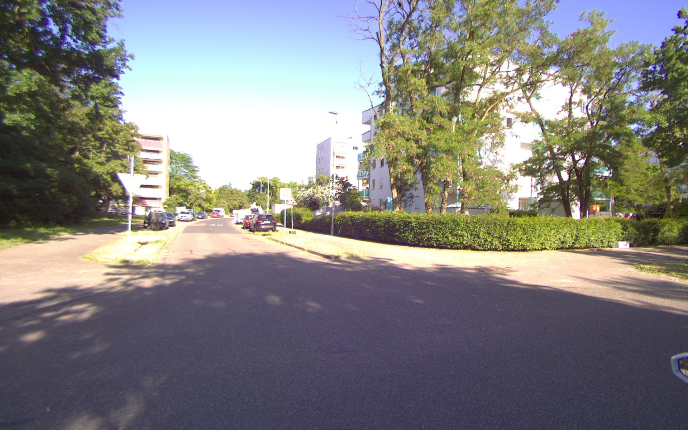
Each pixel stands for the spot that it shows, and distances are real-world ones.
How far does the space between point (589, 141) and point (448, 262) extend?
20501 mm

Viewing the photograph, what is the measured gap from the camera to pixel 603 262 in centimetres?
1258

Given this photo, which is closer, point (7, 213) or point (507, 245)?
point (507, 245)

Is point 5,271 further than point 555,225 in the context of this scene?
No

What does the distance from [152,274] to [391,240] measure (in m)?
12.6

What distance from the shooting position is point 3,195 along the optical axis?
21.1 metres

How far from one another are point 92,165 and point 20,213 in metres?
16.4

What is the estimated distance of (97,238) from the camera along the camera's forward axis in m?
16.5

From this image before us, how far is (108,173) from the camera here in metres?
37.2

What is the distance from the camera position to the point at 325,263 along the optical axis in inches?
443

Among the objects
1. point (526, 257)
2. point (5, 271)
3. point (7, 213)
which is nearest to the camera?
point (5, 271)

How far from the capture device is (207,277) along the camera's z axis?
8.44 m

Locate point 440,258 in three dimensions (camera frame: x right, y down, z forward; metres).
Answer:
(3.43, 1.45, 12.85)

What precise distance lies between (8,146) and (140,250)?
63.2 ft

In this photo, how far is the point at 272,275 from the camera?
8794 mm

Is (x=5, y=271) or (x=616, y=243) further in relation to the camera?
(x=616, y=243)

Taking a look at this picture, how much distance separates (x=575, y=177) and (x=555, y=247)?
41.8 ft

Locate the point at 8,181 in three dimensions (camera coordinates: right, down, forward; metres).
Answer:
(-19.84, -2.03, 20.72)

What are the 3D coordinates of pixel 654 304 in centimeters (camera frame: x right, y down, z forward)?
(599, 161, 686)

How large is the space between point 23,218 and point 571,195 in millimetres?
39955

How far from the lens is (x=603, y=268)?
11406 millimetres

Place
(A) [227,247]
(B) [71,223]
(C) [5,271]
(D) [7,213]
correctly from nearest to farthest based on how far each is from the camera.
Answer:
(C) [5,271]
(A) [227,247]
(D) [7,213]
(B) [71,223]

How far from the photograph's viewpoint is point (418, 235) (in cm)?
1700
